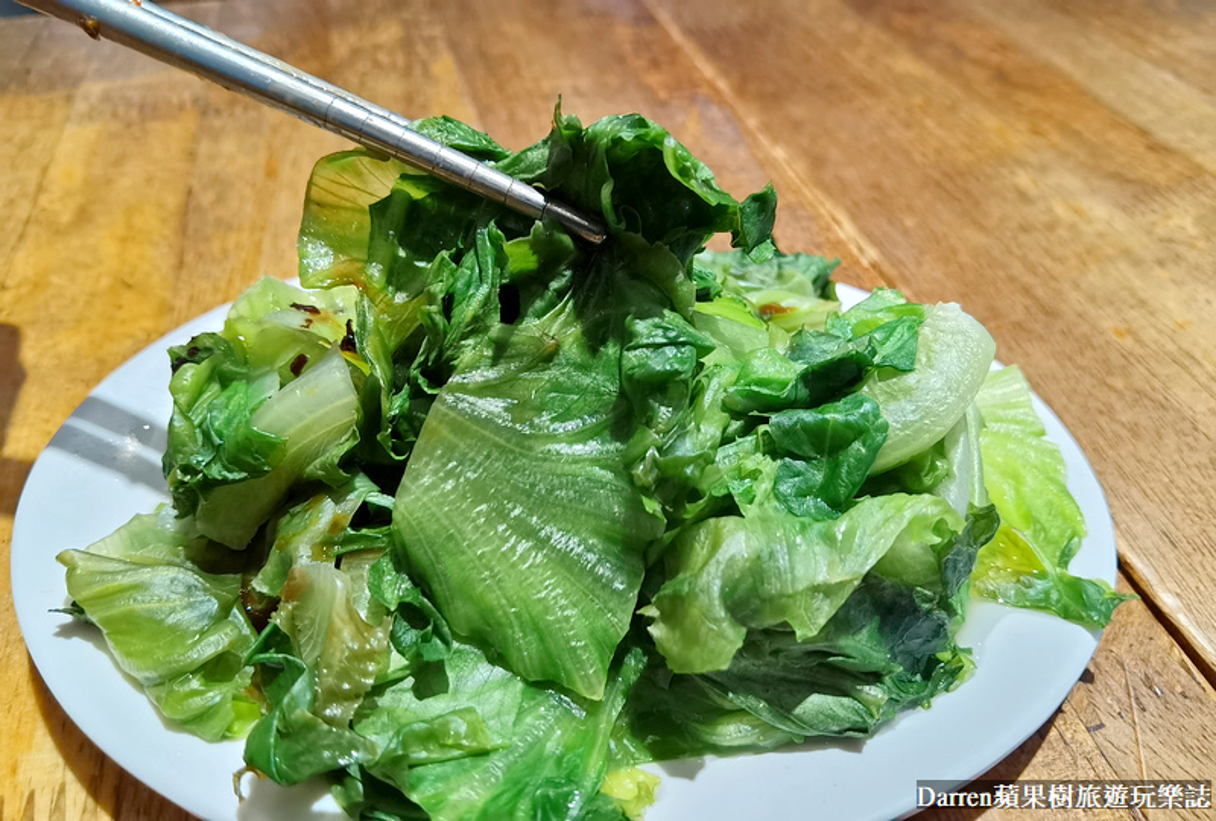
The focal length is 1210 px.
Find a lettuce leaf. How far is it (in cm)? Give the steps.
Location: (777, 572)
Opposite edges: (649, 627), (947, 505)
Span in pixels = √((947 - 649)² + (627 - 505)²) = 322 px
Real span ≈ 5.7 cm
Depth = focal length · real span / span in pixels = 1210 · 5.7 / 322 = 21.4 cm
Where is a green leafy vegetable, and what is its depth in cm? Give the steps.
Location: (1032, 514)
Opposite edges: (996, 371), (1060, 614)
Span in pixels = √((1060 - 996)² + (614 - 371)²) = 251 px
Real span ≈ 5.4 cm
Depth = focal length · real span / span in pixels = 1210 · 5.4 / 251 = 26.0 cm
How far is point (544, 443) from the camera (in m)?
0.23
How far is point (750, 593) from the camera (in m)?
0.21
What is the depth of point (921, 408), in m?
0.24
